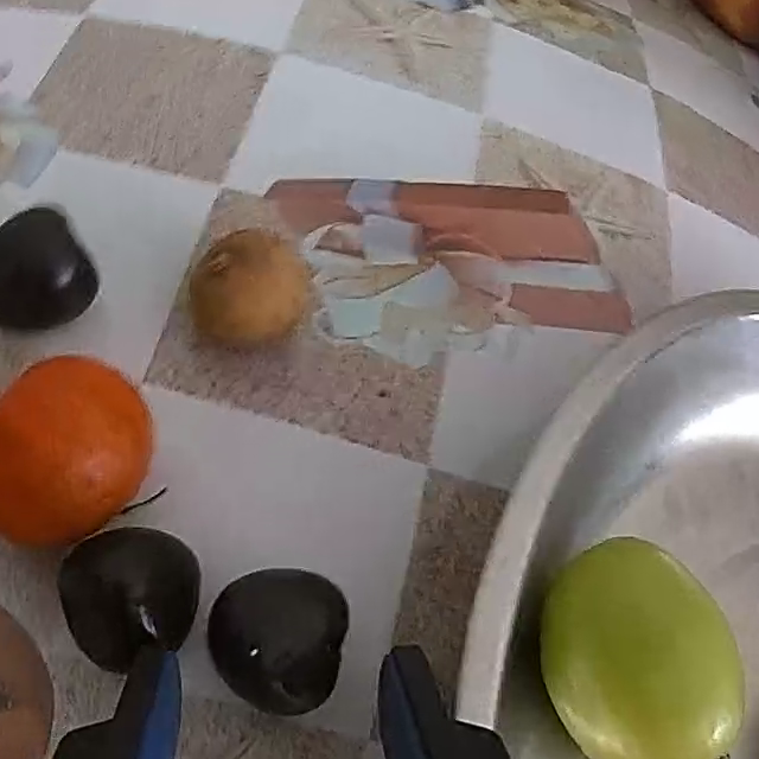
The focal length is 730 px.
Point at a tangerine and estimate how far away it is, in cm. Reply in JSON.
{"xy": [53, 460], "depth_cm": 12.0}
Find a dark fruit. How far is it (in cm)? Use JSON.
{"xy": [127, 584], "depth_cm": 12.3}
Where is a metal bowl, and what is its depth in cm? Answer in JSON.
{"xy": [746, 433], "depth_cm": 16.8}
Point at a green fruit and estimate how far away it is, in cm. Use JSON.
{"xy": [640, 663], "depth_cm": 11.6}
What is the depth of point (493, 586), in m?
0.118
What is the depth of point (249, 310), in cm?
14.6
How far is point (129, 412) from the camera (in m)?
0.128
